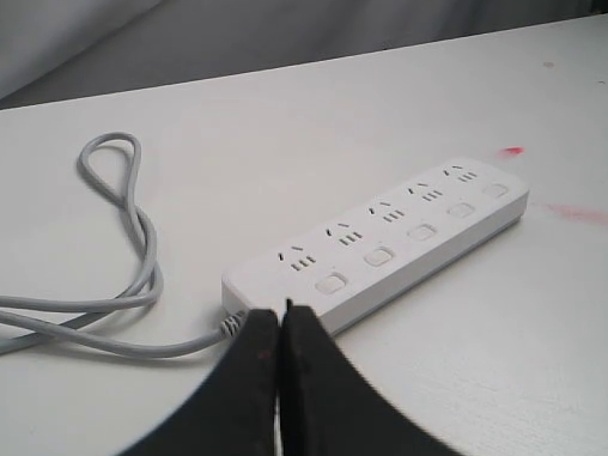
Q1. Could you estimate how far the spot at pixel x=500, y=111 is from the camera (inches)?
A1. 24.9in.

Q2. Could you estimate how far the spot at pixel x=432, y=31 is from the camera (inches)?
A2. 46.8in.

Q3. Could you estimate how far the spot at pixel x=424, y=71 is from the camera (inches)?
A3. 28.7in.

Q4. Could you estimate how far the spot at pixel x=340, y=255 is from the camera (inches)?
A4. 14.4in.

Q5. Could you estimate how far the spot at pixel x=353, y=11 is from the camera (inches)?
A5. 41.9in.

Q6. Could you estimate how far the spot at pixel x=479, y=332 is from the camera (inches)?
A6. 14.3in.

